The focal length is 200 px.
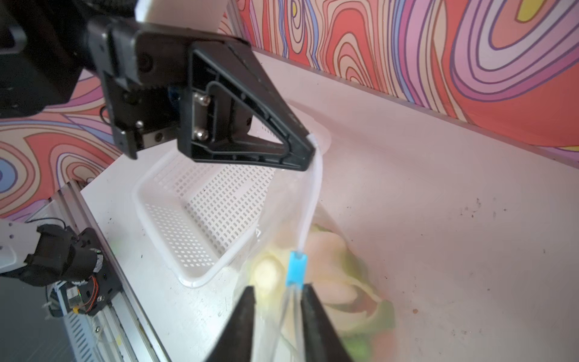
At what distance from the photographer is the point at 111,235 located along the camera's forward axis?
0.49 m

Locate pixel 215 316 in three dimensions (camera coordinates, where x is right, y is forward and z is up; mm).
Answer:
(-114, 368, -233)

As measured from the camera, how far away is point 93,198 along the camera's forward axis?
0.56m

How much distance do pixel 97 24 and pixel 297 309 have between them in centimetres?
15.4

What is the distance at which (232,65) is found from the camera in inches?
4.15

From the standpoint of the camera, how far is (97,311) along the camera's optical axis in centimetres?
40.9

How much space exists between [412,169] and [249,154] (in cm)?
43.2

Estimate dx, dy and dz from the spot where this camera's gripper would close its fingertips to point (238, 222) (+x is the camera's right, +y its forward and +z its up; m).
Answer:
(-0.088, 0.353, -0.037)

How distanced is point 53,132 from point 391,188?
846 millimetres

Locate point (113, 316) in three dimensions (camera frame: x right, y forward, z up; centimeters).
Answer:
(-32.9, 40.4, -25.6)

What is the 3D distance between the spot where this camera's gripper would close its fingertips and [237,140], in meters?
0.09

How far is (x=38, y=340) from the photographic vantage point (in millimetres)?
404

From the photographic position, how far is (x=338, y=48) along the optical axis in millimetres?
576

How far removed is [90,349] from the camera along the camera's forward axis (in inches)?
14.98

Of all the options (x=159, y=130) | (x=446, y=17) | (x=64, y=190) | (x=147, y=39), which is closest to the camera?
(x=147, y=39)

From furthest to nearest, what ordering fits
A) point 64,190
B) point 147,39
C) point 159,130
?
1. point 64,190
2. point 159,130
3. point 147,39

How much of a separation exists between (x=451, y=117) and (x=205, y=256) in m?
0.63

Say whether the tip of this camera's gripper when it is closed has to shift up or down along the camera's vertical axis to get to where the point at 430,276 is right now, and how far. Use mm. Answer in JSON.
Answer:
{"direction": "down", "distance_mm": 100}

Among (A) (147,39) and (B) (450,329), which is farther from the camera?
(B) (450,329)

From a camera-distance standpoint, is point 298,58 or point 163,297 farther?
point 298,58

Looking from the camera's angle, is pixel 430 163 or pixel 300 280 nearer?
pixel 300 280

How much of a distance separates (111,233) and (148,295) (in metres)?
0.19

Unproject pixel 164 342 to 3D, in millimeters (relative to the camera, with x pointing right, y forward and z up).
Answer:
(-205, 364, -273)

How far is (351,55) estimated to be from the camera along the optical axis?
0.56 meters

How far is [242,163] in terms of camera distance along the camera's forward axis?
128mm

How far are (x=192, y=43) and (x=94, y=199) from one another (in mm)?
659

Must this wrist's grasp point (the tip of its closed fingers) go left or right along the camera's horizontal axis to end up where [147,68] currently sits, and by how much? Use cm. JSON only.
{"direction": "left", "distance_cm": 5.8}
